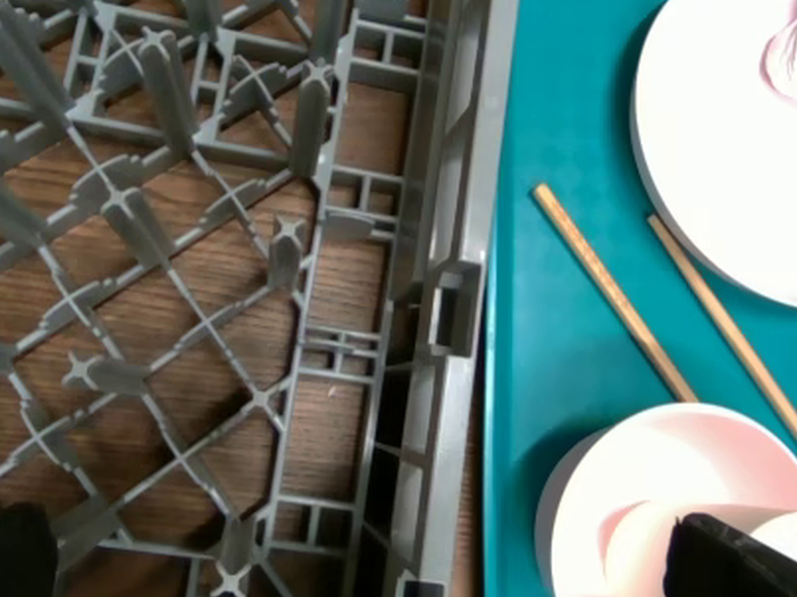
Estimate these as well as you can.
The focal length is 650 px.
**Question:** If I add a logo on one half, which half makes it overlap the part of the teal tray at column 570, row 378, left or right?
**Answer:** right

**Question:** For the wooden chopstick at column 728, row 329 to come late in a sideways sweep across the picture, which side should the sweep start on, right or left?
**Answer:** left

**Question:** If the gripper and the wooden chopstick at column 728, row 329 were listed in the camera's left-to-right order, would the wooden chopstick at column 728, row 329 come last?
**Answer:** yes

